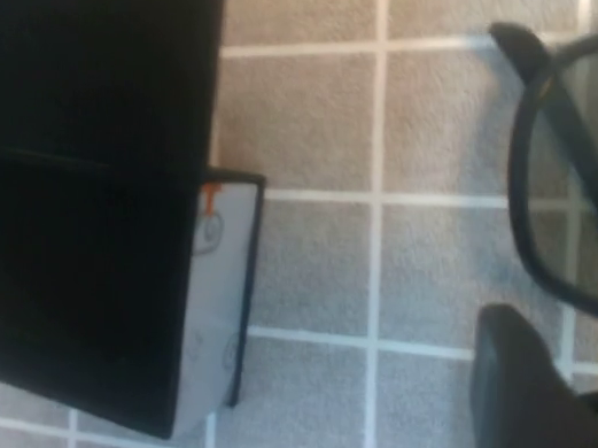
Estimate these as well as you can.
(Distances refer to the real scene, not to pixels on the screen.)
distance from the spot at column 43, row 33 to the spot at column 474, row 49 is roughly 10.8 cm
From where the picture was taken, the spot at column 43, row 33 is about 17.4 cm away.
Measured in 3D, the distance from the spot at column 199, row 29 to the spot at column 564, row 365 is 12.1 cm.
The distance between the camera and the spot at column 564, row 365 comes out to 17.3 cm.
